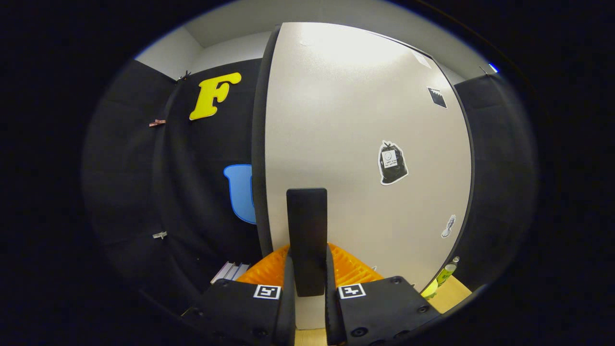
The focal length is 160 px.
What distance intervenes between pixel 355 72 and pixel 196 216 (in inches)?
33.06

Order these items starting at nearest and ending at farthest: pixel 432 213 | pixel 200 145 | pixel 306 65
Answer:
pixel 306 65, pixel 432 213, pixel 200 145

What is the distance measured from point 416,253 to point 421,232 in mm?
41

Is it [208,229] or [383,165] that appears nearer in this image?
[383,165]

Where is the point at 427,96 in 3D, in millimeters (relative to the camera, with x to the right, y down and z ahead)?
(179, -145, 158)

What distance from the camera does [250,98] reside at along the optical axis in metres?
0.63

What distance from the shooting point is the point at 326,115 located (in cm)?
14.9

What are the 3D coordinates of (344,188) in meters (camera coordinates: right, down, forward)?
(0.034, 0.010, 0.157)

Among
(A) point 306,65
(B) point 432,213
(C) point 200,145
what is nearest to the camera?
(A) point 306,65

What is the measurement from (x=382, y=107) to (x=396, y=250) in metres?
0.21

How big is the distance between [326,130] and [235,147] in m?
0.61

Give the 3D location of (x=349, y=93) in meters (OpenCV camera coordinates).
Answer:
(0.043, -0.109, 0.148)

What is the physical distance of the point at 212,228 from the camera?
0.61m

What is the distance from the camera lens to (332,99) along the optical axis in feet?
0.48

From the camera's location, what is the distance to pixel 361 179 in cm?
15.8

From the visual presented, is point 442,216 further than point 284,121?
Yes

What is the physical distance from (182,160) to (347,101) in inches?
31.74

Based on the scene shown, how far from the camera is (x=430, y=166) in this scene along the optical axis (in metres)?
0.17

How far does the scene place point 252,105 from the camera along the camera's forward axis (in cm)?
63.9

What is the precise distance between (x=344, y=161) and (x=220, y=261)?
2.849 feet

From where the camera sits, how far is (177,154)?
577 mm

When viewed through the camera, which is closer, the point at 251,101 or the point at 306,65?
the point at 306,65

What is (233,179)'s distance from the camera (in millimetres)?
630
